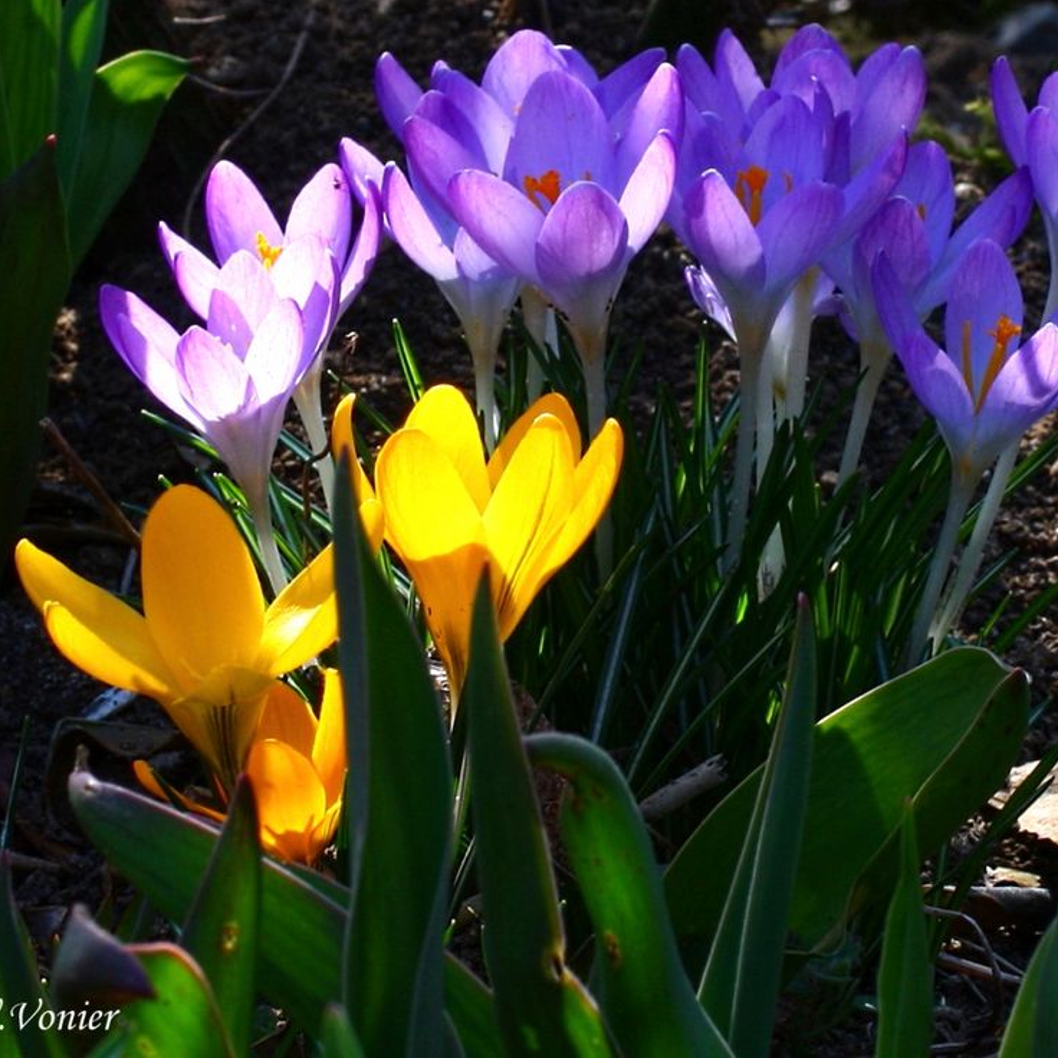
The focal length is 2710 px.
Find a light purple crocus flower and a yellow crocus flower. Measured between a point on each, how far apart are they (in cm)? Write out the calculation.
Light purple crocus flower: pixel (235, 360), depth ≈ 40.7 cm
Yellow crocus flower: pixel (190, 623), depth ≈ 40.2 cm
Offset across the image ≈ 4.0 cm
Depth offset = 40.7 - 40.2 = 0.5 cm
Distance = √(offset across the image² + depth offset²) = √(4.0² + 0.5²) = 4.0 cm
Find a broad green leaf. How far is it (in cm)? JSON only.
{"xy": [6, 375], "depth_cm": 53.2}
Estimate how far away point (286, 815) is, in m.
0.403
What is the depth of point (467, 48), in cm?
72.9
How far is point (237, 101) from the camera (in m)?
0.704
